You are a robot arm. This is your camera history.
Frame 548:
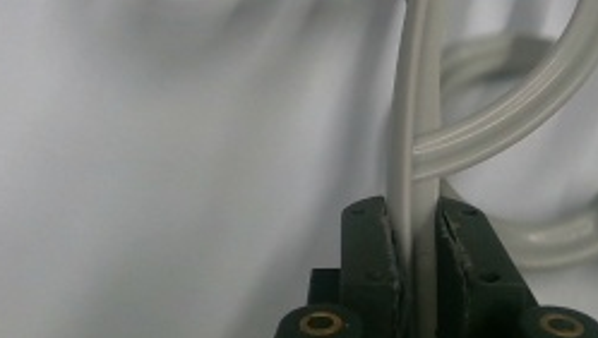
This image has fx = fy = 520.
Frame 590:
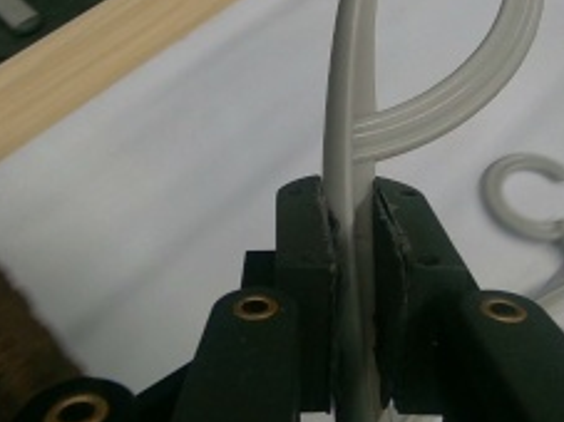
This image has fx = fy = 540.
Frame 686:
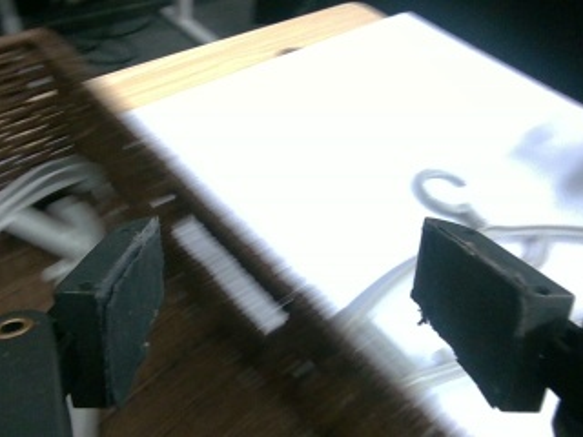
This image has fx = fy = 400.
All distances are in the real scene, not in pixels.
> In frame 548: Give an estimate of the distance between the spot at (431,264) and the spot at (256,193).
About 6.1 centimetres
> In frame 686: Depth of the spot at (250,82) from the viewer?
About 46.4 centimetres
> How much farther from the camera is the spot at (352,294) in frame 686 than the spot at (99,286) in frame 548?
17.5 centimetres
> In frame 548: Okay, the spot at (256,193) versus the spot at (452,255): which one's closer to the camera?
The spot at (452,255)
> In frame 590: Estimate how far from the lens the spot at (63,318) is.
About 31.4 centimetres
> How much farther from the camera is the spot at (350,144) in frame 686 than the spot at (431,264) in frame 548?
33.8 centimetres
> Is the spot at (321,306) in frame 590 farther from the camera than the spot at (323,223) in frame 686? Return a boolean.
False
